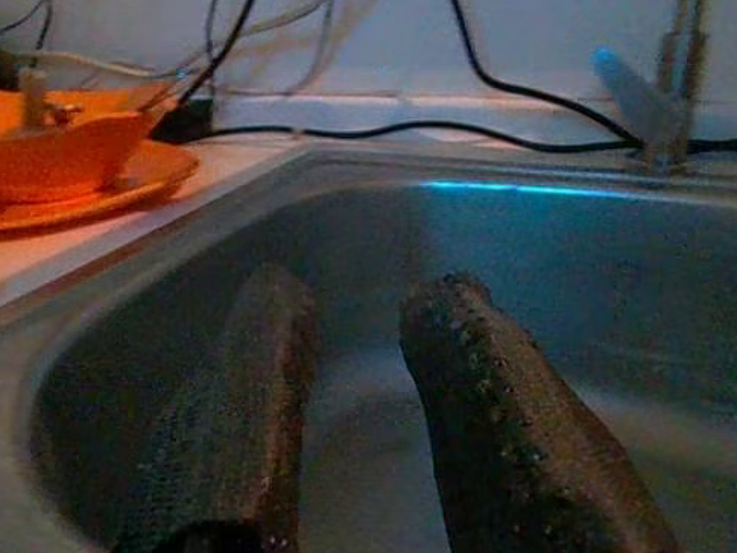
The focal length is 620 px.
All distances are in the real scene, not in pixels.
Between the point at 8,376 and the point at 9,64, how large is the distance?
58.4 cm

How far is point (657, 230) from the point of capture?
387 millimetres

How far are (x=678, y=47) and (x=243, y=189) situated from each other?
0.289 metres

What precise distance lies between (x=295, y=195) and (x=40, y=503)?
0.905ft

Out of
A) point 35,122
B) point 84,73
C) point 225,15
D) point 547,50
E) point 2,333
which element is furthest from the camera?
point 84,73

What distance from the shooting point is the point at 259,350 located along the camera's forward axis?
0.074 m

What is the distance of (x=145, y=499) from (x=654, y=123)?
1.294ft

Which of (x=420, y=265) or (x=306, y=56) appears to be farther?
(x=306, y=56)

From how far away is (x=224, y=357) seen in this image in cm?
7.3

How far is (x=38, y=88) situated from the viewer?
324mm

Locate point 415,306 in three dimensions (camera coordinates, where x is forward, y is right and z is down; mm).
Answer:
(95, 7, 5)

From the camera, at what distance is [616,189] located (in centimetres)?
39.4

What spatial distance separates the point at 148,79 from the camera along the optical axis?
58.0 centimetres

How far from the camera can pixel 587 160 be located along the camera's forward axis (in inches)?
17.37

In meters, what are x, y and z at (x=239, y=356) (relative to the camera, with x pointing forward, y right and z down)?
(0.073, -0.016, 0.010)

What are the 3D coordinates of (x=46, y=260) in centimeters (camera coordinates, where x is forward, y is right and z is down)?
(30.8, -17.0, -0.8)

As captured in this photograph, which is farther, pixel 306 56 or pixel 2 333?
pixel 306 56

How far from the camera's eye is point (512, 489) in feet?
0.214

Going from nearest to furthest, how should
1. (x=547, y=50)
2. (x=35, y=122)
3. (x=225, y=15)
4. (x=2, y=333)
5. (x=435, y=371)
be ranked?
1. (x=435, y=371)
2. (x=2, y=333)
3. (x=35, y=122)
4. (x=547, y=50)
5. (x=225, y=15)

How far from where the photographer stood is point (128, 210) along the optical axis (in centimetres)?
37.9

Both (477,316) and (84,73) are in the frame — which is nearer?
(477,316)

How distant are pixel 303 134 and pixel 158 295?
0.280m

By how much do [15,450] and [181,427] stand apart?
0.149 metres
